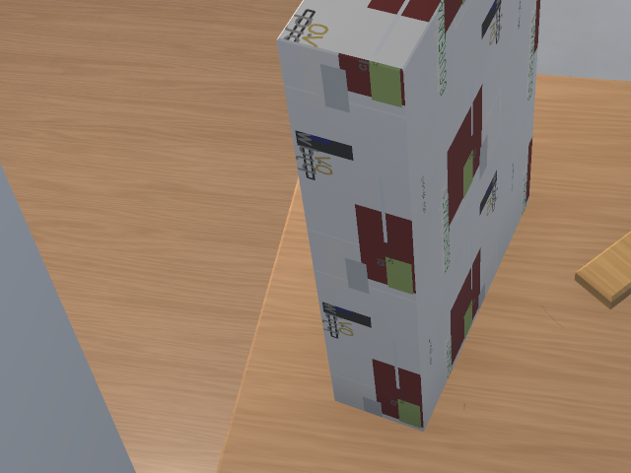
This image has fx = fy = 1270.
> I'd like the distance from the camera to the box at (408, 178).
Somewhere near 0.55m.
> How far off is the surface at (505, 220) from whoever took this picture?
I'd say 0.77m.
> Find the distance between the box at (408, 178) and the surface at (177, 377).
roughly 1.18m
> Is the surface at (388, 323) further away from the camera than the surface at (177, 377)?
Nope
> Is the surface at (77, 34) nearer to the camera than the surface at (114, 287), or the other way round?
the surface at (114, 287)
> The surface at (205, 314) is how far from the camera?
The depth is 1.75m.
